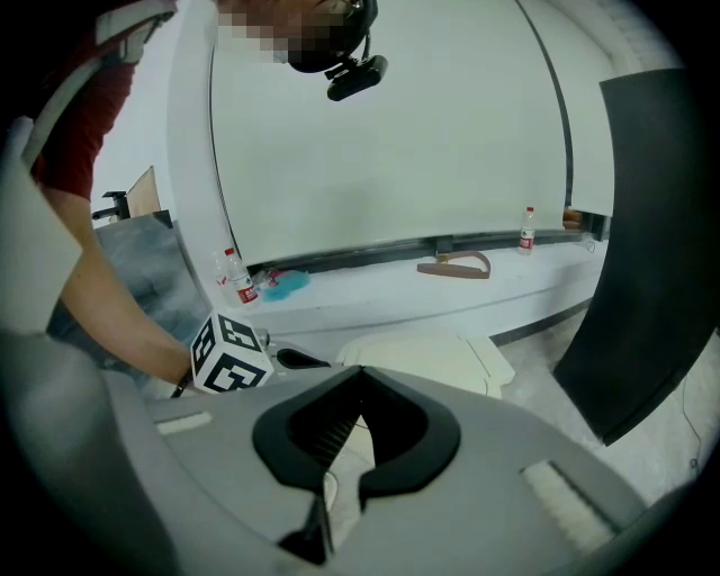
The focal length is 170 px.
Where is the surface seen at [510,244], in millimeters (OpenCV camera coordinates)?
(774, -214, 708)

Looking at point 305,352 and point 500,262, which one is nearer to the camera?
point 305,352

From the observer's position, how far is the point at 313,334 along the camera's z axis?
56.9 centimetres

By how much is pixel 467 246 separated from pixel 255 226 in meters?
0.93

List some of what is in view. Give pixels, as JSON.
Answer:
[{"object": "lid", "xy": [434, 358]}]

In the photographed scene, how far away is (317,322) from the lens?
1.795 feet

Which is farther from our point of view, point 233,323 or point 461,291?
point 461,291

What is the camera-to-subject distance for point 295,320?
0.54 m

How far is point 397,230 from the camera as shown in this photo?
24.47 inches

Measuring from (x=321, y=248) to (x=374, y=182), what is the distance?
1.018 ft

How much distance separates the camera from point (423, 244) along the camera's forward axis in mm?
741

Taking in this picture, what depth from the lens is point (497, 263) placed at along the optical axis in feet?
1.93

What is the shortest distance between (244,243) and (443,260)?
831mm

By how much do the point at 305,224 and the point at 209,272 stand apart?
0.41m

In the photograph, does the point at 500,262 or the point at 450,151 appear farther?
the point at 500,262

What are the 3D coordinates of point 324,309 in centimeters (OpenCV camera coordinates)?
(-11.7, 7.7, 52.6)

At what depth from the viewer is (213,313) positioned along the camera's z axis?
0.517 feet

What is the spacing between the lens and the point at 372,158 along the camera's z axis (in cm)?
50.4
